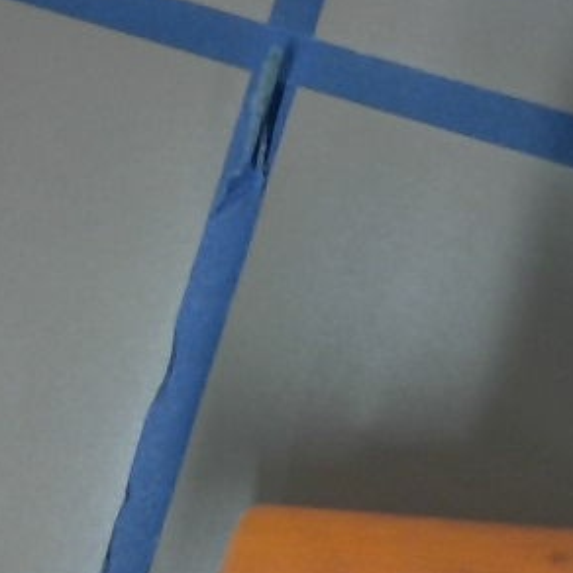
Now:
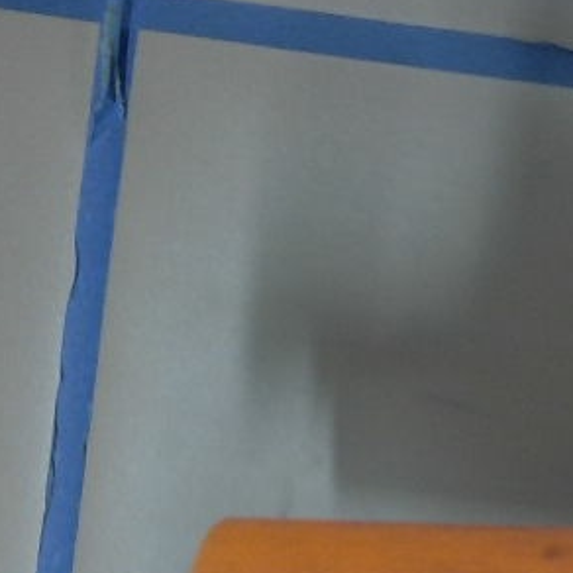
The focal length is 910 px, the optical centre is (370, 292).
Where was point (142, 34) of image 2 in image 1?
[299, 93]
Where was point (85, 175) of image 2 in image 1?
[202, 251]
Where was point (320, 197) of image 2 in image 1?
[489, 322]
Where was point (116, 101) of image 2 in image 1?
[257, 168]
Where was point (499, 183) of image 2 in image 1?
out of view
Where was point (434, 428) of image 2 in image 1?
out of view
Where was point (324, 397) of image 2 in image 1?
out of view
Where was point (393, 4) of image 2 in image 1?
out of view
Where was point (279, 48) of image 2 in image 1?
[466, 134]
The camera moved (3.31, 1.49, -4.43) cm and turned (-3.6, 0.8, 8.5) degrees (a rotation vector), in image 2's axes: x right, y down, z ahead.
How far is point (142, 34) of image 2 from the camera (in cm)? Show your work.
Match in image 1: (299, 93)
Lens distortion: small
Without the rotation = (299, 93) rotated by (3.6, -0.8, -8.5) degrees = (252, 46)
Disparity in x = 252 - 142 = 110 px
Pixels from centre = 252 - 370 = -118 px
Depth = (focal length * move right - pixels from centre * move ahead) / disparity = (910 * 3.31 - (-118) * (-4.43)) / 110 = (3012.1 - 522.74) / 110 = 2489.36 / 110 = 22.6 cm
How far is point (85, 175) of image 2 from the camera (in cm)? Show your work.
Match in image 1: (202, 251)
Lens distortion: small
Without the rotation = (202, 251) rotated by (3.6, -0.8, -8.5) degrees = (180, 220)
Disparity in x = 180 - 85 = 95 px
Pixels from centre = 180 - 370 = -190 px
Depth = (focal length * move right - pixels from centre * move ahead) / disparity = (910 * 3.31 - (-190) * (-4.43)) / 95 = (3012.1 - 841.7) / 95 = 2170.4 / 95 = 22.8 cm
